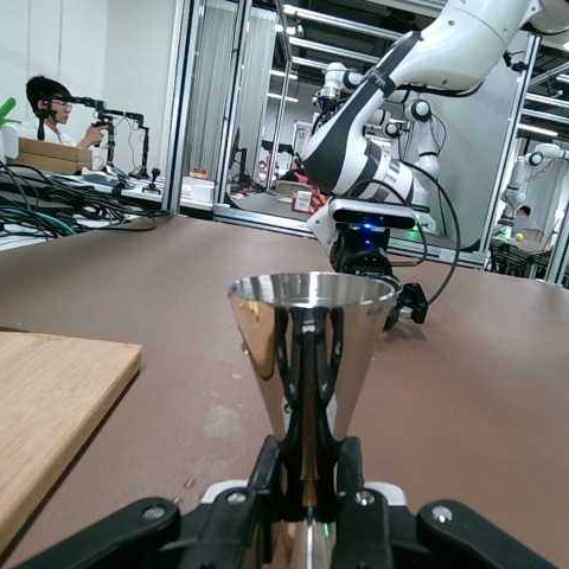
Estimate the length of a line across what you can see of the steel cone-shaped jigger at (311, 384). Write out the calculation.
Actual size ≈ 7.2 cm
Endpoints: (311, 273), (311, 511)
Size in pixels = 511 − 273 = 238 px
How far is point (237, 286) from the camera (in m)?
0.133
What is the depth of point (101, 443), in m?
0.267
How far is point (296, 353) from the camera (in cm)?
11.2
